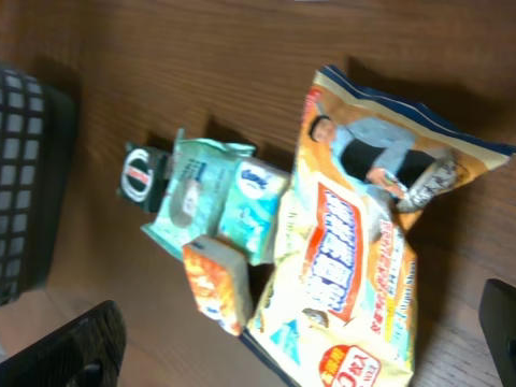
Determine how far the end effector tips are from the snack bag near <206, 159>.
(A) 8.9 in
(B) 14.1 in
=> (A)
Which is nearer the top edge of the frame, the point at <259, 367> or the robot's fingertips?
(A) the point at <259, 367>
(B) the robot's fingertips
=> (B)
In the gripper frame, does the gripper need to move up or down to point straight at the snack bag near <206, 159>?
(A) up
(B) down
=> (B)
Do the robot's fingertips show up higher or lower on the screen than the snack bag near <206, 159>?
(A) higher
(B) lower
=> (B)
